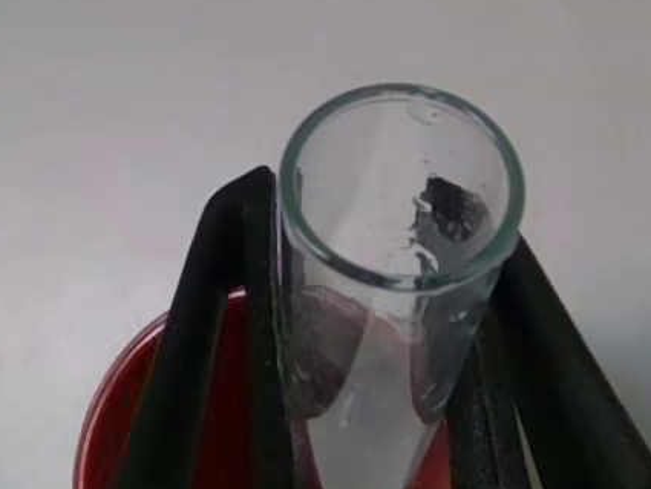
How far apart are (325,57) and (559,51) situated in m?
0.07

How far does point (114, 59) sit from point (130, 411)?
0.495 ft

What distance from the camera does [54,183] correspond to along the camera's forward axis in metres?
0.32

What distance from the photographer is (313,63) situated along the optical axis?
0.30m

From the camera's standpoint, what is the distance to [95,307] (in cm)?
30.7

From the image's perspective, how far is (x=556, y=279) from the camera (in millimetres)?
273

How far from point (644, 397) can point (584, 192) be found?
57mm

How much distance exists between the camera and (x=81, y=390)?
0.30 m

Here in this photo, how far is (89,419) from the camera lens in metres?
0.20

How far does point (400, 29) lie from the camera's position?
0.966 ft

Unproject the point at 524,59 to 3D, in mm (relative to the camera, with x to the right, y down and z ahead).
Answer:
(56, -53, 284)

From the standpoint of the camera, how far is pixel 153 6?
0.32 meters

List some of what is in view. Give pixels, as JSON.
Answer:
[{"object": "empty clear test tube", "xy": [371, 388]}]

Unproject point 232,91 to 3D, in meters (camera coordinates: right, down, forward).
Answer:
(-0.029, -0.047, 0.305)
